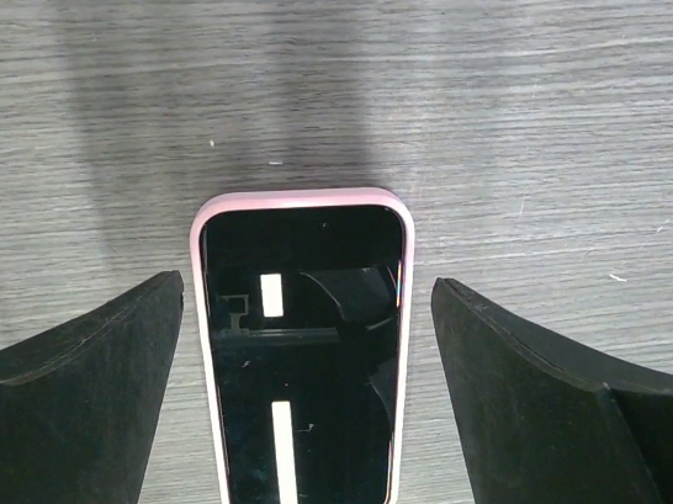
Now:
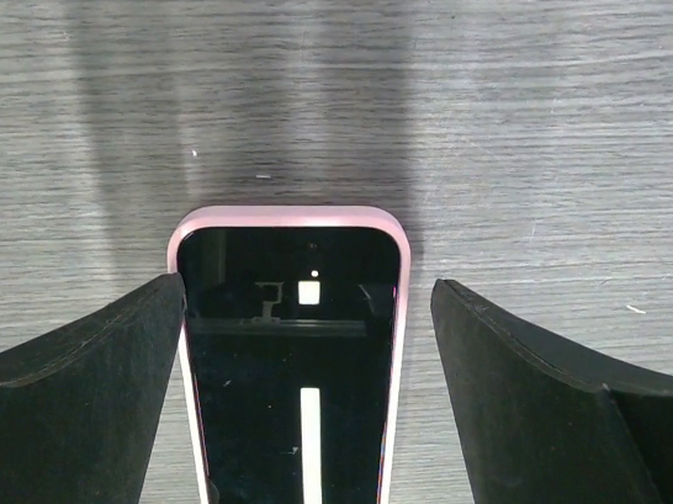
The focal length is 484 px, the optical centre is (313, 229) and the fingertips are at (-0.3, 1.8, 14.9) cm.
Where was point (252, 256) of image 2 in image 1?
[268, 238]
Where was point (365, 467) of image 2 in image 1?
[378, 440]
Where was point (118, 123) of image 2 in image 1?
[141, 117]
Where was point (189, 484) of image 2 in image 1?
[207, 473]
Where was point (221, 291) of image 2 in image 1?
[238, 274]
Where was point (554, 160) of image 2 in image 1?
[537, 140]
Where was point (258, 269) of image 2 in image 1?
[273, 250]
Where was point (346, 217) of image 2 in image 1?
[354, 197]
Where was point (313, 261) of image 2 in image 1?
[325, 240]
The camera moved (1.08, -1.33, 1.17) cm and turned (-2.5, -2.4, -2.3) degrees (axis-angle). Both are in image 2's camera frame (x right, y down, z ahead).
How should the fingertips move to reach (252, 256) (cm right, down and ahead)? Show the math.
In image 1: (268, 238)
Lens distortion: small
Corrected for the turn = (268, 238) rotated by (2.5, 2.4, 2.3) degrees = (288, 215)
Parallax in y = 215 - 256 = -41 px
Pixels from centre = 215 - 229 = -14 px
Depth = (focal length * move down - pixels from centre * move ahead) / parallax = (484 * (-1.33) - (-14) * 1.17) / (-41) = (-643.72 - (-16.38)) / (-41) = -627.34 / (-41) = 15.3 cm
Right of the camera = (x - centre x) * depth / focal length = (252 - 313) * 15.3 / 484 = -1.9 cm
Down from the camera = (y - centre y) * depth / focal length = (256 - 229) * 15.3 / 484 = 0.9 cm
From the fingertips = (right, down, depth) - fingertips = (-1.9, 0.9, 15.3) - (-0.3, 1.8, 14.9) = (-1.6, -0.9, 0.4) cm
Would closing now pinch that exact spot? maybe
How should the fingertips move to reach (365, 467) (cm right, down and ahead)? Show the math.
In image 1: (378, 440)
Lens distortion: small
Corrected for the turn = (378, 440) rotated by (2.5, 2.4, 2.3) degrees = (389, 419)
Parallax in y = 419 - 467 = -48 px
Pixels from centre = 419 - 229 = 190 px
Depth = (focal length * move down - pixels from centre * move ahead) / parallax = (484 * (-1.33) - 190 * 1.17) / (-48) = (-643.72 - 222.3) / (-48) = -866.02 / (-48) = 18.0 cm
Right of the camera = (x - centre x) * depth / focal length = (365 - 313) * 18.0 / 484 = 1.9 cm
Down from the camera = (y - centre y) * depth / focal length = (467 - 229) * 18.0 / 484 = 8.9 cm
From the fingertips = (right, down, depth) - fingertips = (1.9, 8.9, 18.0) - (-0.3, 1.8, 14.9) = (2.2, 7.1, 3.1) cm
Would closing now pinch that exact spot? no
